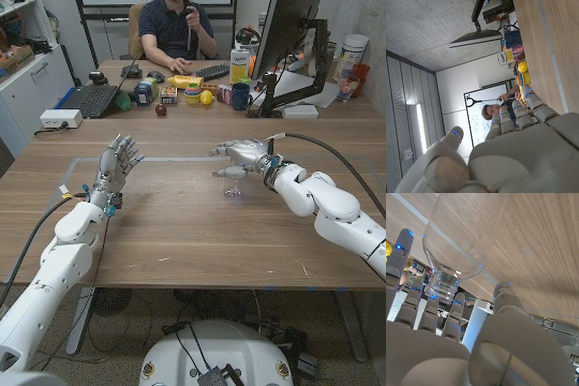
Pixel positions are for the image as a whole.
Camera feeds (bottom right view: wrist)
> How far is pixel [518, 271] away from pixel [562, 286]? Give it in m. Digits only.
0.105
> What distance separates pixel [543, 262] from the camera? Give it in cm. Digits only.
29.2
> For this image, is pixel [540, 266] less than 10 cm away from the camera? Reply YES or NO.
NO
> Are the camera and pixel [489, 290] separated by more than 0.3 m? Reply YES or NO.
YES
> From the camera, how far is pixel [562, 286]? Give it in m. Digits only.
0.366
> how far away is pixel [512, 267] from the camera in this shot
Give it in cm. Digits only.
34.8
